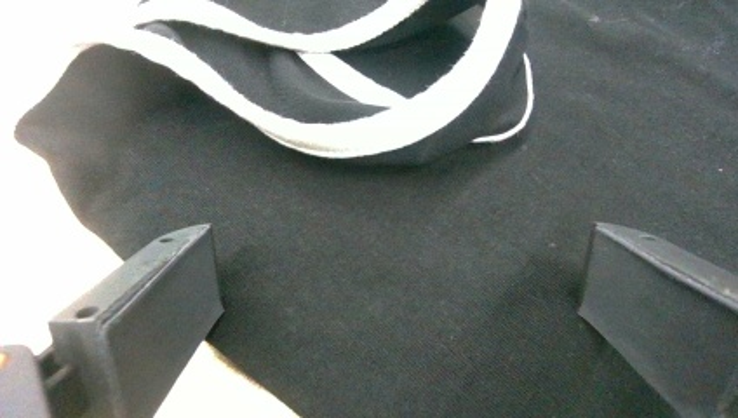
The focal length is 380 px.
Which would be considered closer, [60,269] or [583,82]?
[60,269]

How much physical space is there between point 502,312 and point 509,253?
0.017 metres

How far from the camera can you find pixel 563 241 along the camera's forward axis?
0.346 ft

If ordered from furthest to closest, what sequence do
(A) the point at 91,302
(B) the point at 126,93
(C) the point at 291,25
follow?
(C) the point at 291,25
(B) the point at 126,93
(A) the point at 91,302

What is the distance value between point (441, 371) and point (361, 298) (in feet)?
0.084

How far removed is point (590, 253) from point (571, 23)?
0.421 ft

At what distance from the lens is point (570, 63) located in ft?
0.539

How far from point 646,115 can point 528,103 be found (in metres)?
0.046

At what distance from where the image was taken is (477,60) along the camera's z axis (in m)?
0.098

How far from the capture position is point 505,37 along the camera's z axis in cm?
9.7

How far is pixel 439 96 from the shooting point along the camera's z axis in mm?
99

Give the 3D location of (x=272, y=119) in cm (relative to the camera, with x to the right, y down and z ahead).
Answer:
(-2.9, -2.7, 11.4)

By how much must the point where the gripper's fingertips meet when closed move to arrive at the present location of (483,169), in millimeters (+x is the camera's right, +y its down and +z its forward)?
(29, -20, 15)

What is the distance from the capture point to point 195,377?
0.295 ft

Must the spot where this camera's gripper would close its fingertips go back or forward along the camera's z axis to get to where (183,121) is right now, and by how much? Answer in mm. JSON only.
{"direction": "forward", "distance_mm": 24}

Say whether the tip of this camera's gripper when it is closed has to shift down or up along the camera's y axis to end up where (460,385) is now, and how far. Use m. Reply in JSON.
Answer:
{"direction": "down", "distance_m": 0.034}

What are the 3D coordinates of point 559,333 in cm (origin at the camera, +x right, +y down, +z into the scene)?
(4.7, 3.1, 9.2)

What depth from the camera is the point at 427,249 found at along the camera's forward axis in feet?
0.345

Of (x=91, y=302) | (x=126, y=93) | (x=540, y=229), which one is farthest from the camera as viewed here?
(x=126, y=93)

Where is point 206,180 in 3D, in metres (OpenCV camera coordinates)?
(-0.051, -0.009, 0.120)

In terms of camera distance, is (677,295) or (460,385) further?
(460,385)

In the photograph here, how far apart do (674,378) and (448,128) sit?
0.072 metres

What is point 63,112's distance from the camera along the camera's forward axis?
0.121 metres

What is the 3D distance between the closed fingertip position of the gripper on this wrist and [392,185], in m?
0.018

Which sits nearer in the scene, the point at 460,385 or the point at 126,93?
the point at 460,385

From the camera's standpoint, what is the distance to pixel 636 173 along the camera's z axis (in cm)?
12.4

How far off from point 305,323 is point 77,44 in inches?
4.72
